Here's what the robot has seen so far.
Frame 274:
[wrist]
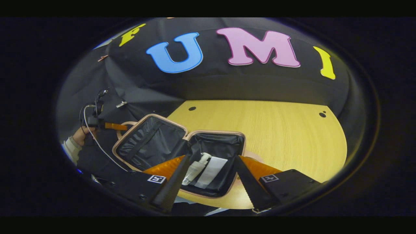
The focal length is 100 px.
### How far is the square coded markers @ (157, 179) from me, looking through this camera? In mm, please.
67 millimetres or so.

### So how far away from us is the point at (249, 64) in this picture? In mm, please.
About 372 millimetres.

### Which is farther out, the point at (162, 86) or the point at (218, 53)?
The point at (162, 86) sits farther back.

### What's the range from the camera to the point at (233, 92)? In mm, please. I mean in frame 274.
I'd say 580 millimetres.

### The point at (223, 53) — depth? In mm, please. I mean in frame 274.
I'd say 350 millimetres.

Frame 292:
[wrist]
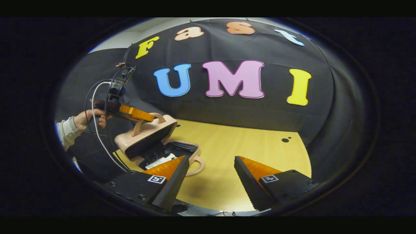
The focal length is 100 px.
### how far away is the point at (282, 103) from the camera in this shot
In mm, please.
Looks like 492 millimetres.

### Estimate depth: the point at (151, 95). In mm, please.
The camera is 769 millimetres from the point at (151, 95).

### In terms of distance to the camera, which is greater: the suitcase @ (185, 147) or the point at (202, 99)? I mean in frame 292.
The point at (202, 99) is farther.

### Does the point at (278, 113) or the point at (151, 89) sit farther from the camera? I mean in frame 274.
The point at (151, 89) is the farther one.

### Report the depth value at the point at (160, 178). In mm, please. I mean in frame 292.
72 millimetres.

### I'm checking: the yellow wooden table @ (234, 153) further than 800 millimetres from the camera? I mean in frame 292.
no

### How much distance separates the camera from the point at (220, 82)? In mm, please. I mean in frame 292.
About 572 millimetres from the camera.

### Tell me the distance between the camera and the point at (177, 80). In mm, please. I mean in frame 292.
About 655 millimetres from the camera.

